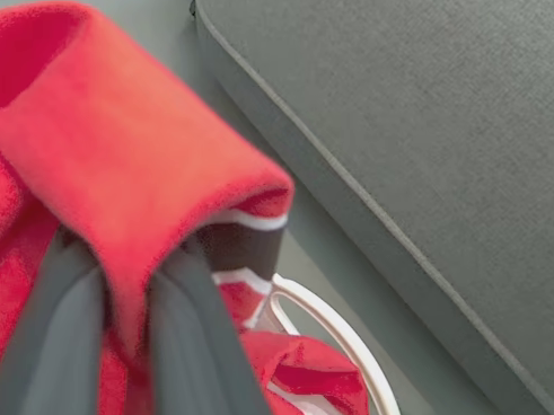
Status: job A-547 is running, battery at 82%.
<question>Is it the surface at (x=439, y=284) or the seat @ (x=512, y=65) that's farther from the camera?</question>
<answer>The surface at (x=439, y=284)</answer>
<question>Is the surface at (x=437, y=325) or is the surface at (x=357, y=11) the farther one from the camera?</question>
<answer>The surface at (x=437, y=325)</answer>
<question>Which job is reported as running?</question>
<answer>The job reported as running is A-547.</answer>
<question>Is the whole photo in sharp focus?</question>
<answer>No, the image is rather soft, and the gripper fingers in the foreground are blurry.</answer>
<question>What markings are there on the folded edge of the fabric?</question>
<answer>It has a dark band bordered by white stripes.</answer>
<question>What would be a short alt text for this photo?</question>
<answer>Gripper holding red fabric beside a cushion</answer>
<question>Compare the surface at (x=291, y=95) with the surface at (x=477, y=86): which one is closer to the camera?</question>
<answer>The surface at (x=477, y=86)</answer>
